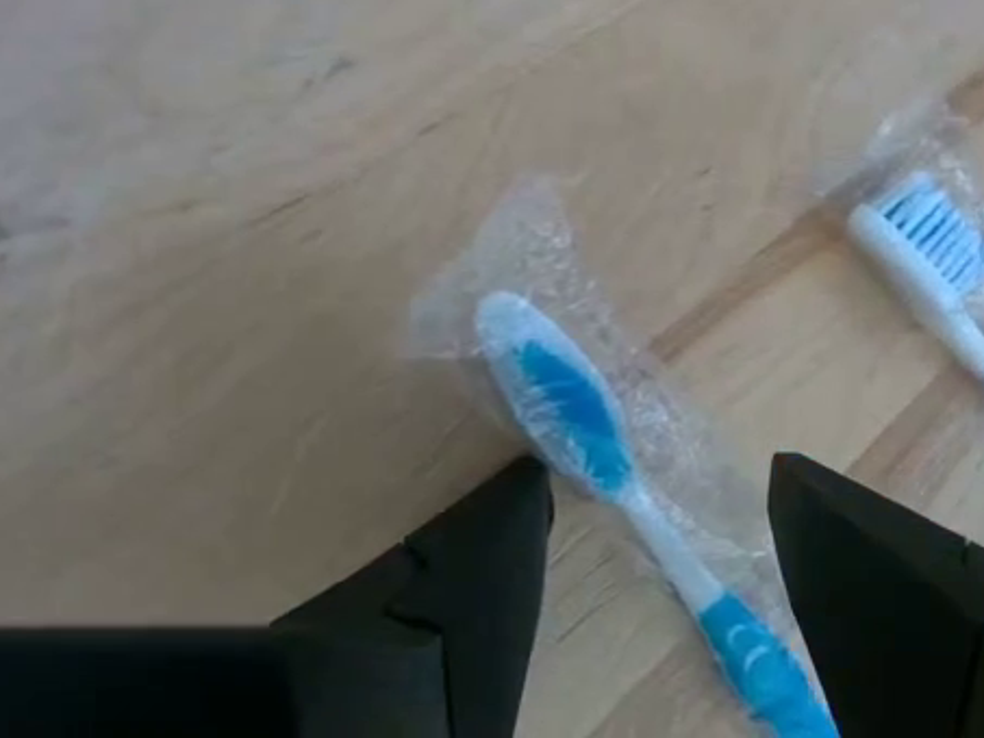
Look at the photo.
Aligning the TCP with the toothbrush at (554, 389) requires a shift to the left.
